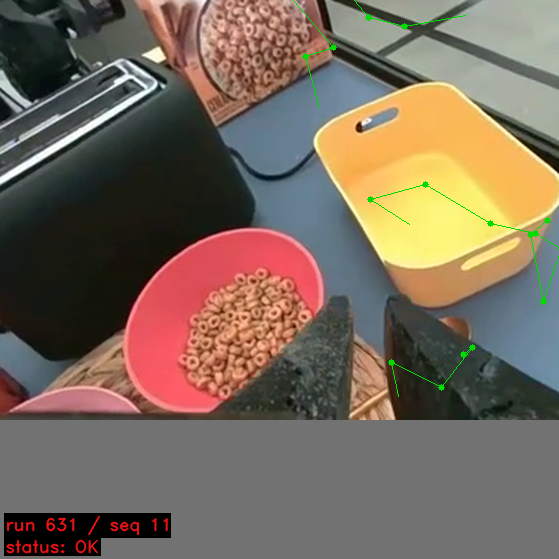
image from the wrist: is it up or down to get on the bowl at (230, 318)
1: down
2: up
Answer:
1: down
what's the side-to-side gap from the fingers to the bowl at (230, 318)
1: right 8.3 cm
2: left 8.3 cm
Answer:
2: left 8.3 cm
